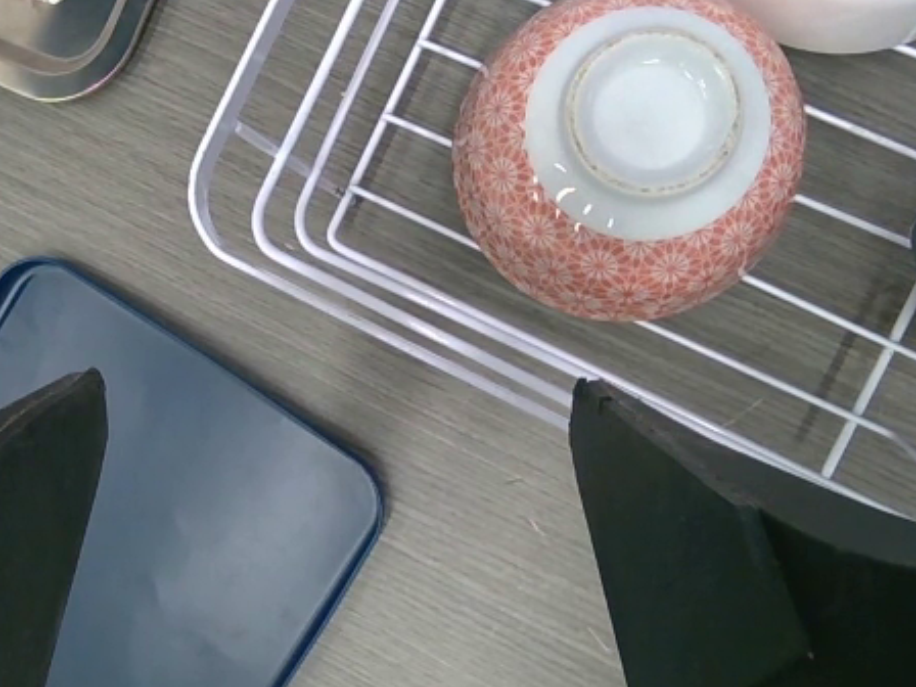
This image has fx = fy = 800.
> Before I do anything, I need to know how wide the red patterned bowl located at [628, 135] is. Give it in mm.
107 mm
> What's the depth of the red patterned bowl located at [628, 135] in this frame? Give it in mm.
228 mm
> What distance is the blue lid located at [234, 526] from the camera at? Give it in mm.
318 mm
